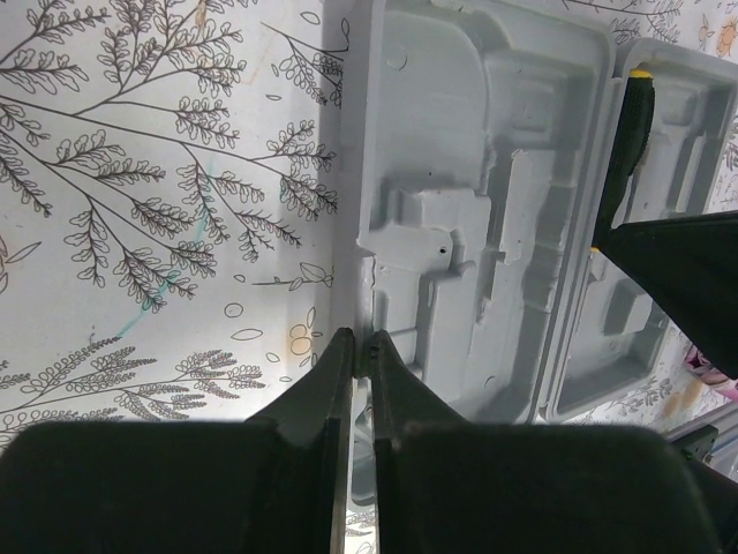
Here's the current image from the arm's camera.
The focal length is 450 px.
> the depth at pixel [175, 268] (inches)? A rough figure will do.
~6 in
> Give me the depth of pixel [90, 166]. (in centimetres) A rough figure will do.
~12 cm
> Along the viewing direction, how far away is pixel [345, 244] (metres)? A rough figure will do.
~0.16 m
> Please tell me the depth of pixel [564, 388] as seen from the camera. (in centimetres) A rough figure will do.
~27 cm
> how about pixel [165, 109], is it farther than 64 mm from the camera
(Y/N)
Y
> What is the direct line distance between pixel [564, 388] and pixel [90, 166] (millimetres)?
~266 mm
